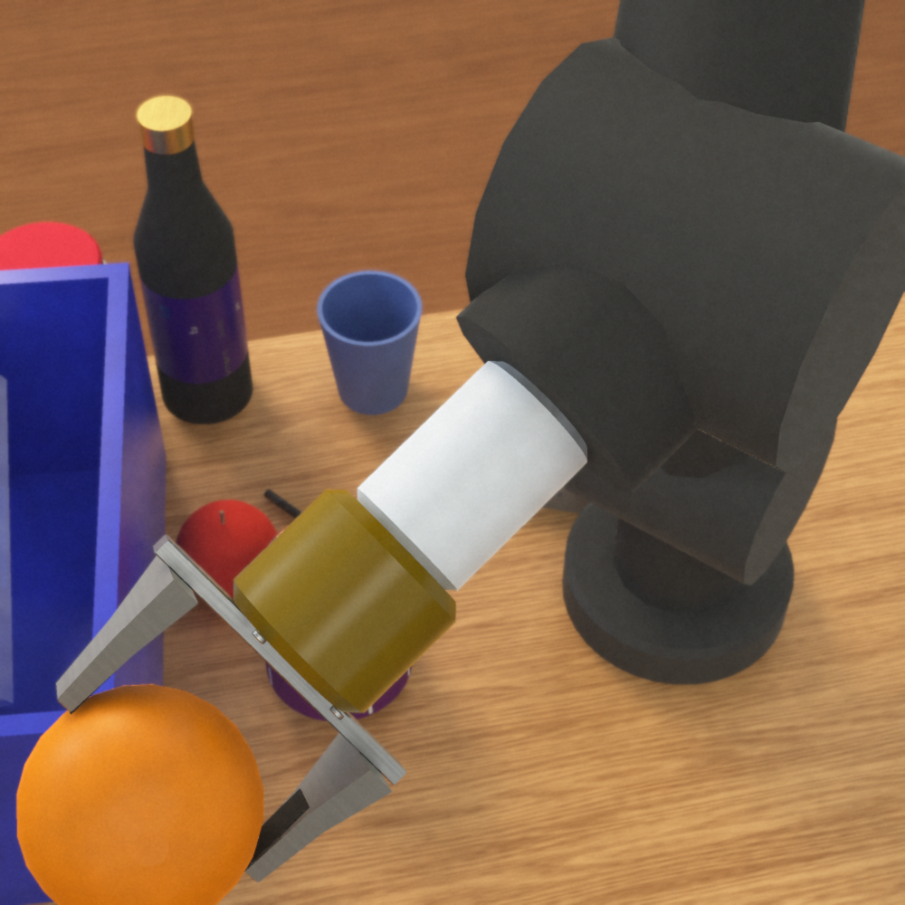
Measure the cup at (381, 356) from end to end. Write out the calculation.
Real span ≈ 9.1 cm
Endpoints: (360, 272), (394, 408)
Apparent span = √((394 − 360)² + (408 − 272)²) = 140 px
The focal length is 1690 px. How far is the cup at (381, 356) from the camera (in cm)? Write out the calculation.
Distance from the camera = focal length × real span / apparent span = 1690 × 9.1 / 140 = 109.8 cm
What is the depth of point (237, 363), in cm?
107.2
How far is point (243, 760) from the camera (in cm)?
50.6
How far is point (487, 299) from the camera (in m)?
0.517
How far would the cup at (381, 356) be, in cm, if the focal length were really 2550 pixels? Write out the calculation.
Distance from the camera = focal length × real span / apparent span = 2550 × 9.1 / 140 = 165.8 cm
